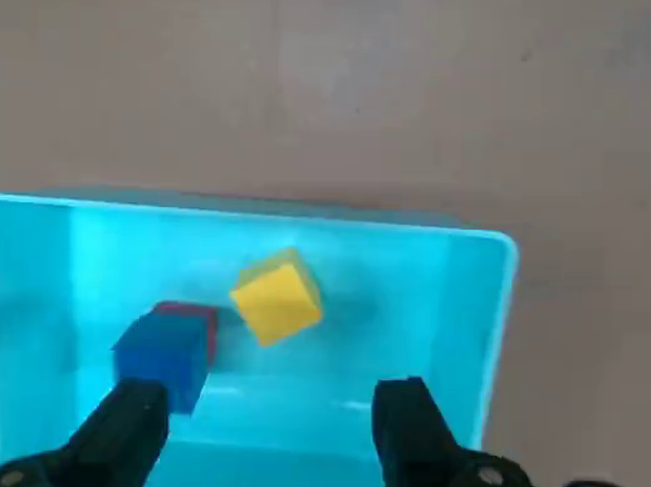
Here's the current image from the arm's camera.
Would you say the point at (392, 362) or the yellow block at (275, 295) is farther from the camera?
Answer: the point at (392, 362)
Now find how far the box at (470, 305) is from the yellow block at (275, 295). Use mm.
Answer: 133 millimeters
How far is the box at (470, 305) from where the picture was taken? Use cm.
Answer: 33.3 centimeters
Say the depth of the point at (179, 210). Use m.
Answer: 0.273 meters
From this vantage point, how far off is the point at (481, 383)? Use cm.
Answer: 30.6 centimeters
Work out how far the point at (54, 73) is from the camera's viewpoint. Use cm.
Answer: 34.6 centimeters
